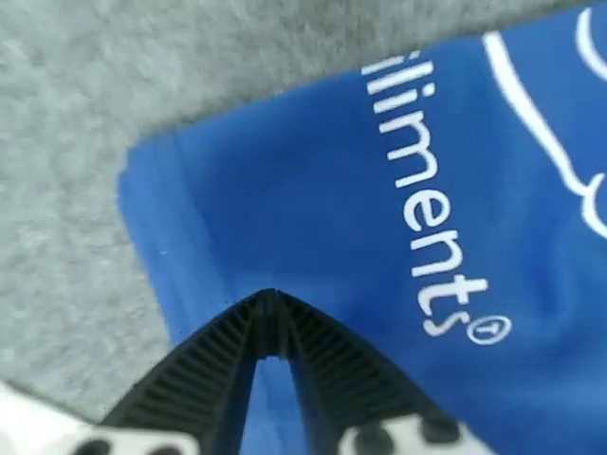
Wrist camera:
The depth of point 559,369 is 14 centimetres.
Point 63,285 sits 16 centimetres from the camera.
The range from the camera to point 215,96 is 15 centimetres.
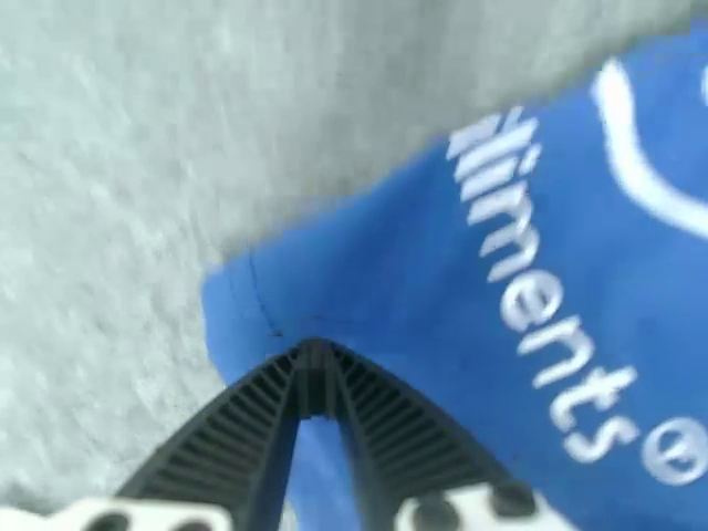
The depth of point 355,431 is 10 centimetres.
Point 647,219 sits 13 centimetres from the camera.
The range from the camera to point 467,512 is 7 centimetres.
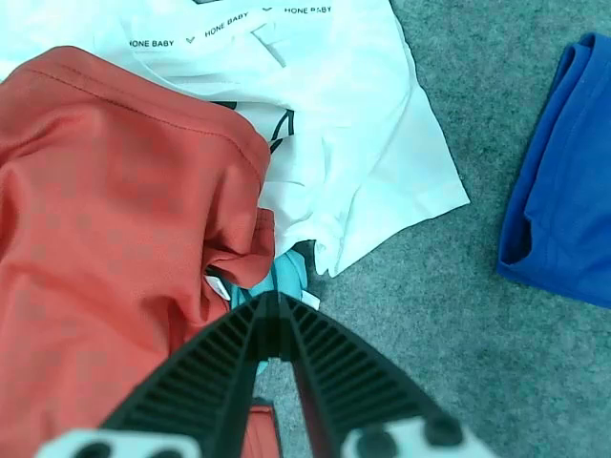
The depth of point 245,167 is 20 centimetres.
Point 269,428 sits 27 centimetres from the camera.
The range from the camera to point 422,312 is 26 centimetres.
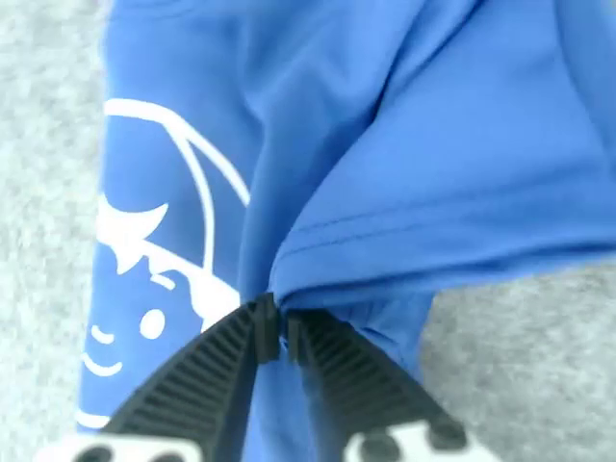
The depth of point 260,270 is 14 centimetres.
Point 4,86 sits 19 centimetres from the camera.
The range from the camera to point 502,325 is 14 centimetres.
